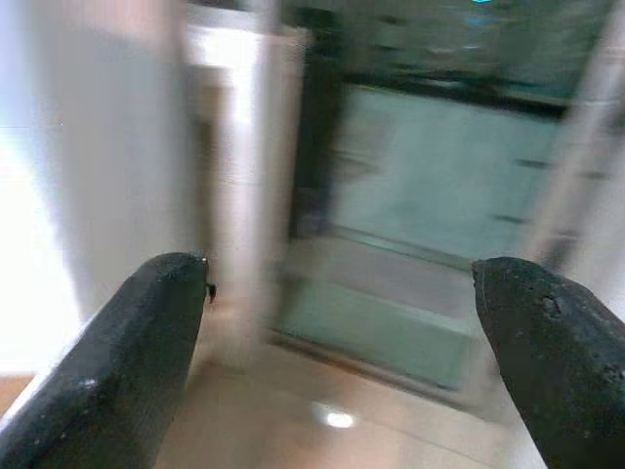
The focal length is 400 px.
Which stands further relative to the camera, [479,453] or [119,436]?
[479,453]

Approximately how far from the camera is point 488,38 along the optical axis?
85.9cm

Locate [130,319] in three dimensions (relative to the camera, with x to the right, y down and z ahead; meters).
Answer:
(-0.031, 0.015, 0.066)

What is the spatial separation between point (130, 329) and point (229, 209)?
2.464 ft

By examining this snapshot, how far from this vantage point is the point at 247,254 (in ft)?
2.76

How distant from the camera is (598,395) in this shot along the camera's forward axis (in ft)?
0.20

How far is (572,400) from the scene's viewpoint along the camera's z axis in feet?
0.22

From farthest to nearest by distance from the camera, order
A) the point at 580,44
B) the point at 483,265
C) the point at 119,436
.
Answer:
the point at 580,44
the point at 483,265
the point at 119,436

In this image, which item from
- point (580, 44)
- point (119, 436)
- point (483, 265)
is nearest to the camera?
point (119, 436)

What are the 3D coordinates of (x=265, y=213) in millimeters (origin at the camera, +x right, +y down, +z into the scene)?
(-107, -36, 873)

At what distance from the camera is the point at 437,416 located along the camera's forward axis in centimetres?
94.6

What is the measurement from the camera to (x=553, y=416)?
0.233ft

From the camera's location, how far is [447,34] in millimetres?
860

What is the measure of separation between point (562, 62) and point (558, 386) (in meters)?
1.00

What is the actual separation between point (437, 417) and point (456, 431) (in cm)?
5.0

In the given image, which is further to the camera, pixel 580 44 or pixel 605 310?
pixel 580 44

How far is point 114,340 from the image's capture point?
62 mm

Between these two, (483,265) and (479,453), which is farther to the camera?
(479,453)

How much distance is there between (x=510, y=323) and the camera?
83mm

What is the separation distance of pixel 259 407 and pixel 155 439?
3.045 feet

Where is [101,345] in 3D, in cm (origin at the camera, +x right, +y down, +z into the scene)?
(-3.3, 1.8, 6.1)

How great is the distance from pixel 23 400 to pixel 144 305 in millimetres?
21

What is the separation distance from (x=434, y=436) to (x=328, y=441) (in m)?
0.24
